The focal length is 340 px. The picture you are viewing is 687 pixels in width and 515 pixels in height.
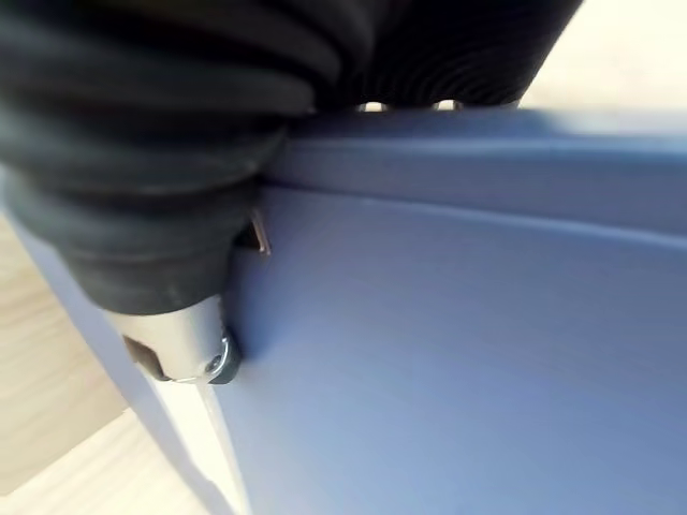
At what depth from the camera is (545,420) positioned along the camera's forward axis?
0.06m

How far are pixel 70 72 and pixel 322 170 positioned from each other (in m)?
0.04

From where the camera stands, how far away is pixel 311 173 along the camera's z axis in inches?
2.63

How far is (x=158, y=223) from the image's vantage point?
0.06 metres

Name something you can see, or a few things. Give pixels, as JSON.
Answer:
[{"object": "blue folder", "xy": [463, 333]}]

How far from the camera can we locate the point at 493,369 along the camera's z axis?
0.210 ft

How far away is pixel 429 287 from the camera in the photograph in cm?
6.3

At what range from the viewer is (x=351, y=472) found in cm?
10.5

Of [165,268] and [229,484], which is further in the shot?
[229,484]

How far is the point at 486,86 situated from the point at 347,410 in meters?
0.08

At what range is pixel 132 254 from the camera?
66 mm

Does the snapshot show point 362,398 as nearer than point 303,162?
No

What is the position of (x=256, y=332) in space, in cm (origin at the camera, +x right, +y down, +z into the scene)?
(-2.1, 1.7, 9.8)

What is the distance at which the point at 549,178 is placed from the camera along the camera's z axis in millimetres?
46

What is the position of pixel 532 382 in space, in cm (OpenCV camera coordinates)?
(3.7, 1.9, 6.1)

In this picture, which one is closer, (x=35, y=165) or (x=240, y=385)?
(x=35, y=165)

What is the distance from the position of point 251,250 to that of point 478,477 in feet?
0.25

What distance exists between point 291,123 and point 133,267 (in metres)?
0.04
